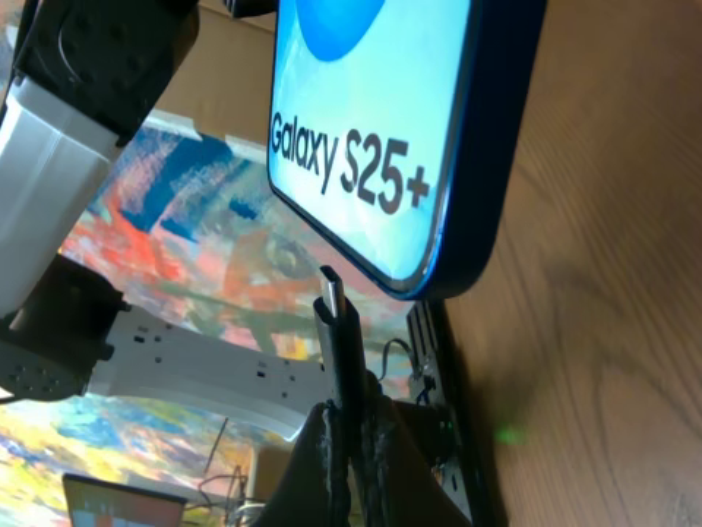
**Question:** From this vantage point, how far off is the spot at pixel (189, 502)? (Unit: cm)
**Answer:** 148.9 cm

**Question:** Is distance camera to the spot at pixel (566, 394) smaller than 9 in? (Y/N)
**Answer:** N

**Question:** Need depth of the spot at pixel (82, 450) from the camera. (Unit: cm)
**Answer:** 166.6 cm

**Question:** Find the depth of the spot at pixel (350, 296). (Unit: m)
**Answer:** 1.106 m

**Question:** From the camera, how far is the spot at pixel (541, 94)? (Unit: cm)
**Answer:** 52.2 cm

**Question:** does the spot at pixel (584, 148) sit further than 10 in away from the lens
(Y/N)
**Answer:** Y

